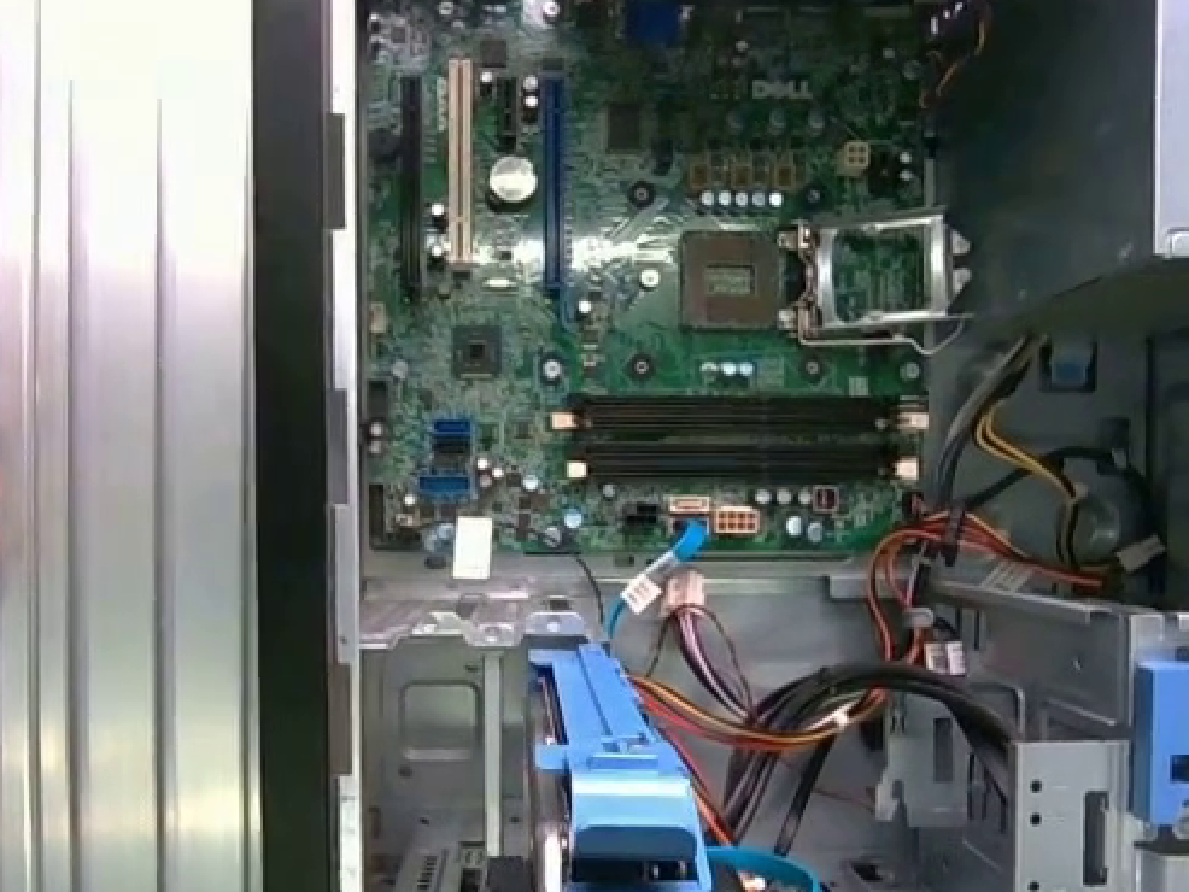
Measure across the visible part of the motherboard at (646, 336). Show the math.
Physical span ≈ 23.3 cm
Endpoints: (646, 20), (646, 550)
Apparent span = 550 - 20 = 530 px
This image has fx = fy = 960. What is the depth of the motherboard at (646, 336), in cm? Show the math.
Depth = focal length * physical span / apparent span = 960 * 23.3 / 530 = 42.2 cm
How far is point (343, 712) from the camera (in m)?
0.27
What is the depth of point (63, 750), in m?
0.44
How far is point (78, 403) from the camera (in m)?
0.43
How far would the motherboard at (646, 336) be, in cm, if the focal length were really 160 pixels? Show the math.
Depth = focal length * physical span / apparent span = 160 * 23.3 / 530 = 7.0 cm
